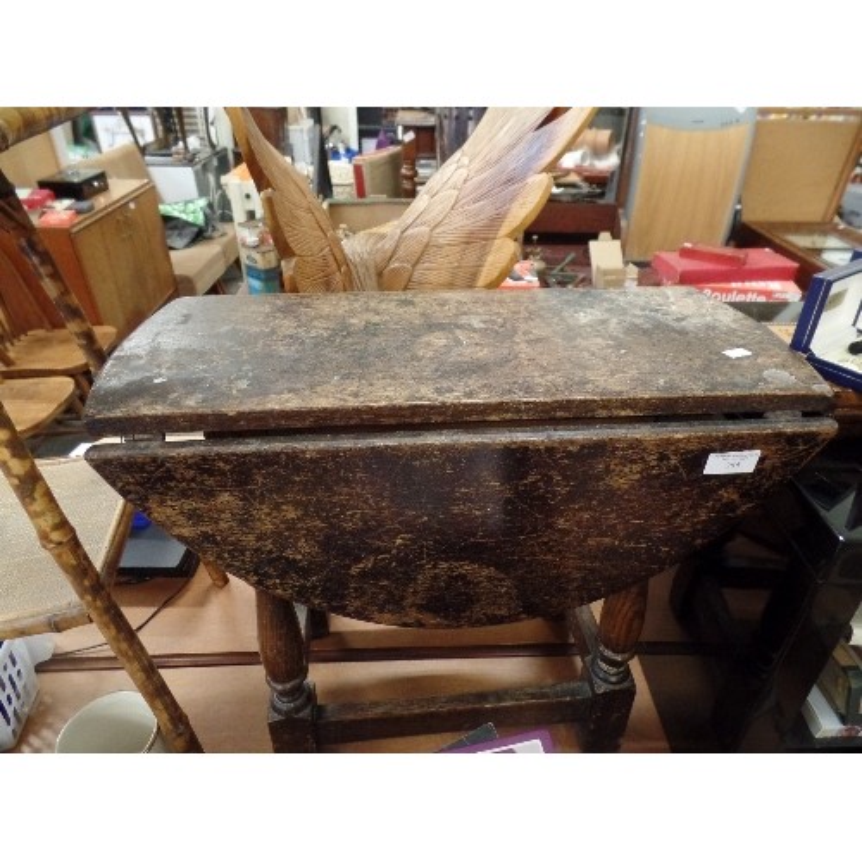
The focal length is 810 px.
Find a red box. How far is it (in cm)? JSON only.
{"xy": [724, 273], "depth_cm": 143.6}
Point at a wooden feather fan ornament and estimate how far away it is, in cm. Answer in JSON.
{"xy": [438, 214], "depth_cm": 106.8}
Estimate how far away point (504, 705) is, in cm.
106.4
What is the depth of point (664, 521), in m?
0.862
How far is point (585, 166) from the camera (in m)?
2.035
